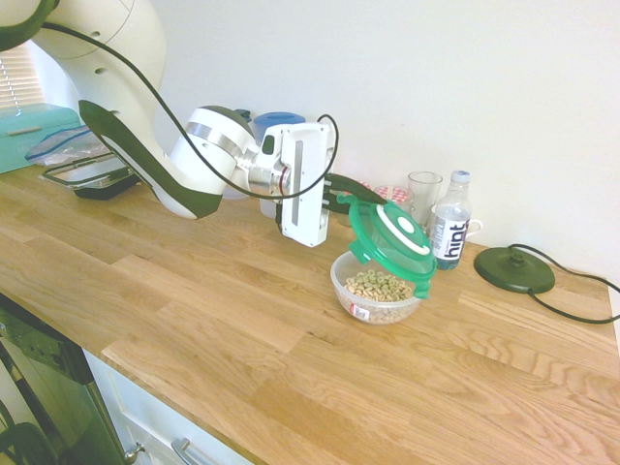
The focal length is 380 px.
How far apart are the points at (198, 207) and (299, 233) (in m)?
0.173
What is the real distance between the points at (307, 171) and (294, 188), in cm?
4.1
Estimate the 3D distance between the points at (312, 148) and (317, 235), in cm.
14.5
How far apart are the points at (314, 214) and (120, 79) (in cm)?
32.7
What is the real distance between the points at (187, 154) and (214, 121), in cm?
6.3
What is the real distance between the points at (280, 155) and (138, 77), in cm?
24.6
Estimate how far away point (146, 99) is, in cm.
41.0
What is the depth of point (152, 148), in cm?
45.5
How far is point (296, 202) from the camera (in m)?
0.620
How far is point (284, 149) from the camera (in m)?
0.588
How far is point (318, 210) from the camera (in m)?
0.606
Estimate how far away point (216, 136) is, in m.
0.560
